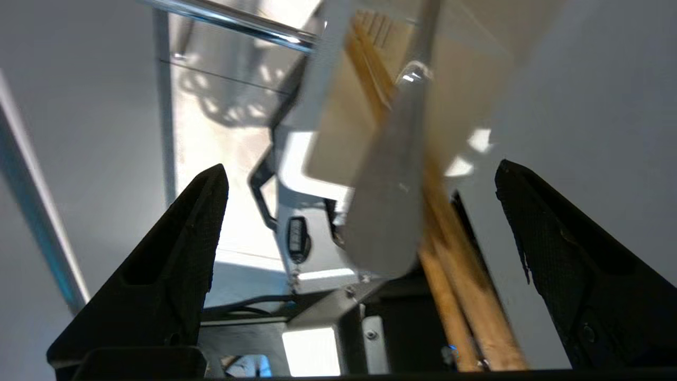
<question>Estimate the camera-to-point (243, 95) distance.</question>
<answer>0.792 m.</answer>
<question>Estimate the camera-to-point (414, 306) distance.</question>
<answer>0.351 m.</answer>
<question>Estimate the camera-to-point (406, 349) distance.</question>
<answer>0.339 m.</answer>
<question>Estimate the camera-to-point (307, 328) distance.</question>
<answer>0.356 m.</answer>
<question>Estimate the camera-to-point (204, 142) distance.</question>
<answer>0.885 m.</answer>
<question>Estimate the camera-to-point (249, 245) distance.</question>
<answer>1.183 m.</answer>
